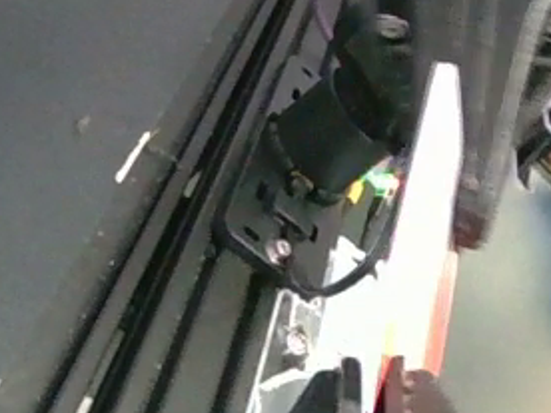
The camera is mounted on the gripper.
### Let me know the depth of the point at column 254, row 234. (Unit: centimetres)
42.2 cm, roughly.

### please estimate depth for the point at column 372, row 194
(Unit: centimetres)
It's roughly 54.3 cm from the lens.

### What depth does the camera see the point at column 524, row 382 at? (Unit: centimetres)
That's 55.4 cm.

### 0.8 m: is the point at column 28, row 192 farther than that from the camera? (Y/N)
N

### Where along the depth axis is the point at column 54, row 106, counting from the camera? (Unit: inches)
Roughly 15.3 in from the viewpoint.

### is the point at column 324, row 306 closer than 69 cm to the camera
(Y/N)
Y

